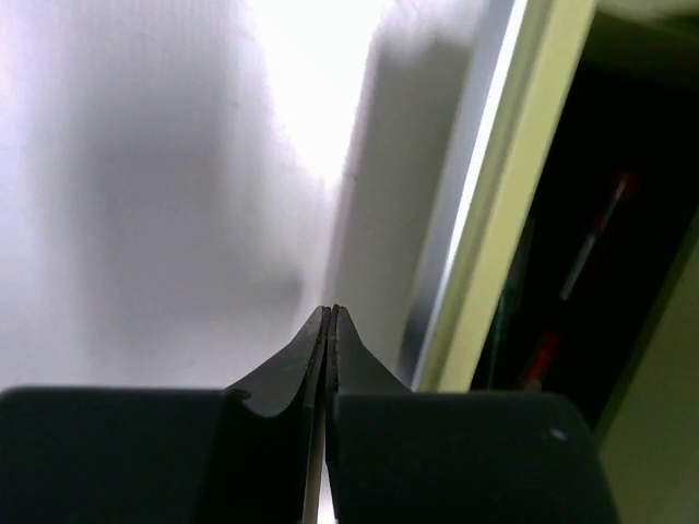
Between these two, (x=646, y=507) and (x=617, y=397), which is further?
(x=617, y=397)

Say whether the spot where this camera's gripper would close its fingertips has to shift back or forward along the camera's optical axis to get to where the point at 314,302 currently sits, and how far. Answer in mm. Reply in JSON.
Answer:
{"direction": "forward", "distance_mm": 50}

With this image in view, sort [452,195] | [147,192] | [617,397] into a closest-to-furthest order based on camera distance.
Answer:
[452,195] < [617,397] < [147,192]

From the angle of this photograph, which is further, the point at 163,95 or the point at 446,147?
the point at 446,147

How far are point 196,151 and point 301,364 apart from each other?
109 millimetres

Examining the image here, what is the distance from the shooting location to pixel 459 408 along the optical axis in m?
0.033

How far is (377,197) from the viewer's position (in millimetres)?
186

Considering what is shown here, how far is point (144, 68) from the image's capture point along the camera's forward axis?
15.1 cm

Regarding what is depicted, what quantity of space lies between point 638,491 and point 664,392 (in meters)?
0.030

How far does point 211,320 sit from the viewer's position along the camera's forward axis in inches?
7.57

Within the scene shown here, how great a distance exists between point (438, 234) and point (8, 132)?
0.505ft

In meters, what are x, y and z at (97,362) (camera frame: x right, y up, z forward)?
(-0.112, -0.042, 0.189)

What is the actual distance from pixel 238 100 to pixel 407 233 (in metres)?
0.090

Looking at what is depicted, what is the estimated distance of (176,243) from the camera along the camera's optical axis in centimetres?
17.6

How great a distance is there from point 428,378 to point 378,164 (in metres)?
0.094

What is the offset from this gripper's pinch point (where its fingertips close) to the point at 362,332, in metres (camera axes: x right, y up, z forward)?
(0.012, -0.015, 0.061)

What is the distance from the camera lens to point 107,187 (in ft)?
0.535

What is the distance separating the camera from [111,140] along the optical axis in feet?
0.516

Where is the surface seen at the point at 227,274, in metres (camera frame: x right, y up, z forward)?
(-0.053, -0.003, 0.185)

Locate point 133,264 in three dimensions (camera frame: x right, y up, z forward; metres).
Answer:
(-0.089, 0.002, 0.176)

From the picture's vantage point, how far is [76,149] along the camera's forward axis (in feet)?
0.512

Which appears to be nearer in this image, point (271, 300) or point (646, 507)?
point (646, 507)

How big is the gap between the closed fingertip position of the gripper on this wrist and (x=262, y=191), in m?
0.062

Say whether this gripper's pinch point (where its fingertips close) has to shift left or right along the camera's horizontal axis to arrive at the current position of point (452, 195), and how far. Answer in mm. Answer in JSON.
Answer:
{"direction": "right", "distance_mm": 34}

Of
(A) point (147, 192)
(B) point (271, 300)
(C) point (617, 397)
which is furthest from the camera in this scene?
(B) point (271, 300)

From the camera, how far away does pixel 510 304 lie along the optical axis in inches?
7.31

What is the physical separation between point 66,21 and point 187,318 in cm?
11.7
